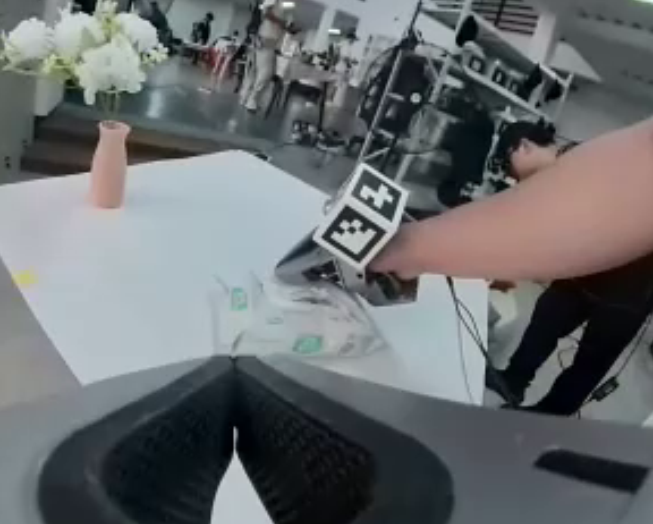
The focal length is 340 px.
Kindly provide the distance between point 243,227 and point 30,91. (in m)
I'd say 1.97 metres.
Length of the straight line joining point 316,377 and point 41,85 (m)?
I'd say 2.49 metres.
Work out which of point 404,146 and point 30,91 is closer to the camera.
Point 30,91 sits closer.
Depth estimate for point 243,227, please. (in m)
The depth is 0.58 metres.
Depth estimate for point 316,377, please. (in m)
Around 0.10 metres.
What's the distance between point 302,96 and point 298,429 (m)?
I'd say 4.43 metres.
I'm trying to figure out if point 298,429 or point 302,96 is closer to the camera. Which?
Should be point 298,429.
